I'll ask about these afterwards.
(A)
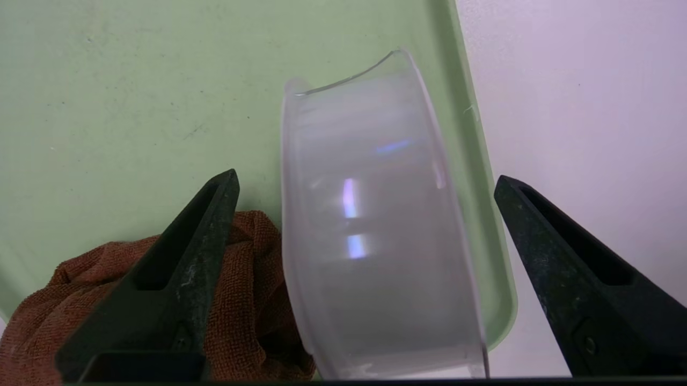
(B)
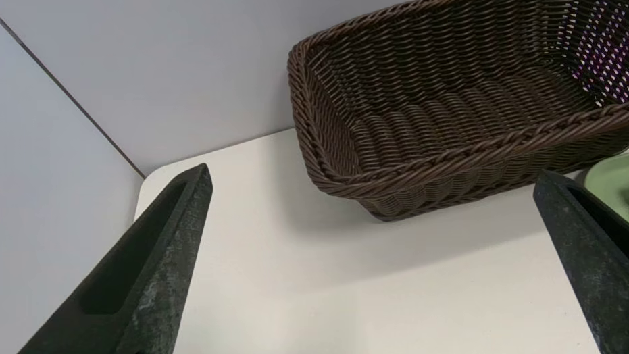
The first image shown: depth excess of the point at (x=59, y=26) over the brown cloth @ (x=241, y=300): 2.1 cm
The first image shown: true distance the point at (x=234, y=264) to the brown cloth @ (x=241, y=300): 1.5 cm
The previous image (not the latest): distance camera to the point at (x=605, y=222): 17.1 cm
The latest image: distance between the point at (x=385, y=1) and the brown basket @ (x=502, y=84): 14.8 cm
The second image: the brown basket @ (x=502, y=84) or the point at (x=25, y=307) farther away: The brown basket @ (x=502, y=84)
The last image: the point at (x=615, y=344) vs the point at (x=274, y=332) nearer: The point at (x=615, y=344)
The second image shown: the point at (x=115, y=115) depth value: 47.0 cm
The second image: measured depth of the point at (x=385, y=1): 40.5 cm
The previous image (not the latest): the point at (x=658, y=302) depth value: 7.0 cm
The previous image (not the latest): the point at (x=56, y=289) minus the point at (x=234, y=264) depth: 2.7 cm
